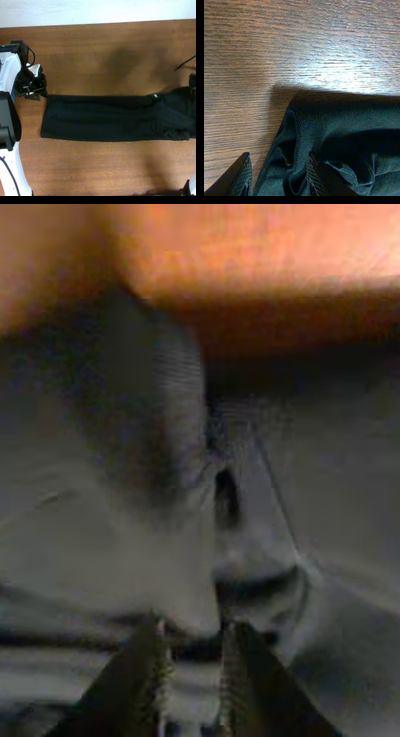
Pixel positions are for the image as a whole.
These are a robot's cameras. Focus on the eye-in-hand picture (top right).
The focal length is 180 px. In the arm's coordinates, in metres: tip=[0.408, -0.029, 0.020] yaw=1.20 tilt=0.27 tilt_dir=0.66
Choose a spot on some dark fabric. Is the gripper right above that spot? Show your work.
Dark fabric: at (367, 142)
Spot straight below the gripper: (269, 124)
Gap right in the picture: about 0.073 m
Gap up in the picture: about -0.022 m
Picture right, in the arm's axes = (cos(yaw), sin(yaw)) = (cos(1.20), sin(1.20)) = (0.362, 0.932)
Picture up, in the arm's axes = (-sin(yaw), cos(yaw)) = (-0.932, 0.362)
Move = gap right * picture right + gap up * picture up = 0.073 * (0.362, 0.932) + (-0.022) * (-0.932, 0.362) = (0.047, 0.060) m
Target = tip + move = (0.408, -0.029) + (0.047, 0.060) = (0.455, 0.031) m
Length of the move = sqrt(0.047^2 + 0.060^2) = 0.076 m
Lined up (within 0.02 m)? 0.076 >= 0.02, so no
